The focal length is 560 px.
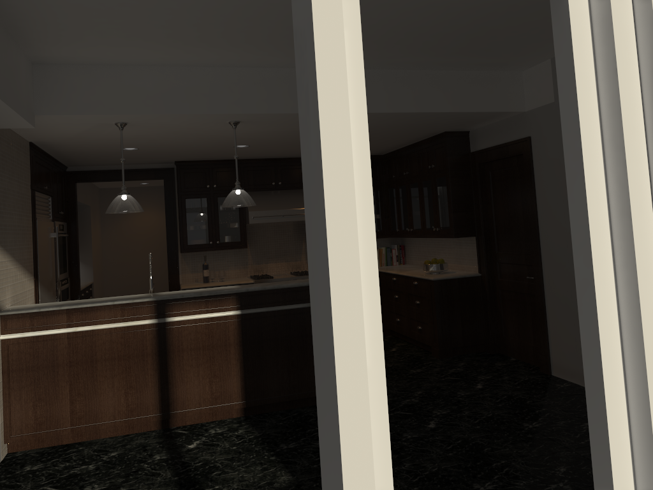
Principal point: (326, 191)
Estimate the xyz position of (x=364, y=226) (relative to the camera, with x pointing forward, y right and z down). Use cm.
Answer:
(117, 8, 7)

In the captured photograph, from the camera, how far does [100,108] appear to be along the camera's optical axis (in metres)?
4.55

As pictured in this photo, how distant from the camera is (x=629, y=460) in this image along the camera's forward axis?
52.0 inches

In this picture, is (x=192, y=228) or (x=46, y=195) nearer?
(x=46, y=195)

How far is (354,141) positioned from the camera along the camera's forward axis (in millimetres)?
1179

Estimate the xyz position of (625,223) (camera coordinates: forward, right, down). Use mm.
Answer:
(1314, 699, 74)

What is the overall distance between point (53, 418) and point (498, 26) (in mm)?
4555

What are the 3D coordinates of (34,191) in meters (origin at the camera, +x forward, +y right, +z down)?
(5.63, -2.92, -0.01)

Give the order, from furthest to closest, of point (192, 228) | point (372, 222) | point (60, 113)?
1. point (192, 228)
2. point (60, 113)
3. point (372, 222)

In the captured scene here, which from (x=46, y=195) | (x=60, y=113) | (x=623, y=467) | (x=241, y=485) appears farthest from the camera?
(x=46, y=195)

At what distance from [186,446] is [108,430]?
0.77m

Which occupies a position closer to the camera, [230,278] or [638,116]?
[638,116]

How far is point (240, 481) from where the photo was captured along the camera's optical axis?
3.58m

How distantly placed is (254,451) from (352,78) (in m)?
3.59

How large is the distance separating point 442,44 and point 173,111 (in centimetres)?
229

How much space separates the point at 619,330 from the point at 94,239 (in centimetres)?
963

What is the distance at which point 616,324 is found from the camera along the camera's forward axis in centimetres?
134

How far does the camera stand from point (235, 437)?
4.35 meters

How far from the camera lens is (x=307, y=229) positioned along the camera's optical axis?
1210 mm

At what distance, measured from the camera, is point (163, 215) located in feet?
37.0

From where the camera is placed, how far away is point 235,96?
4.86 meters

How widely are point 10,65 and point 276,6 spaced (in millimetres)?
1829

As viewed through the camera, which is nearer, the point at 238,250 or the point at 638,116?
the point at 638,116
